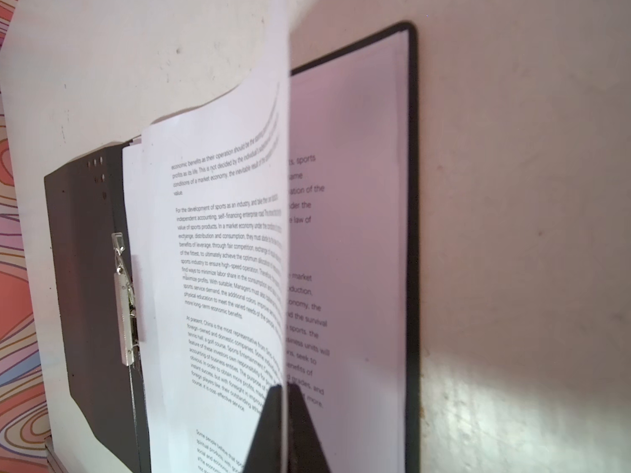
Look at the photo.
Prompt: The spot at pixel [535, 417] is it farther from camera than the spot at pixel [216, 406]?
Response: No.

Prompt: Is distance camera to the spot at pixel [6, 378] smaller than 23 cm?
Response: No.

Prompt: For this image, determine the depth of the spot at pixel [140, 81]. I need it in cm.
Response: Roughly 20.5 cm from the viewpoint.

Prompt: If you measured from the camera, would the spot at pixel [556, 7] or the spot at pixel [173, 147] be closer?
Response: Looks like the spot at pixel [556, 7].

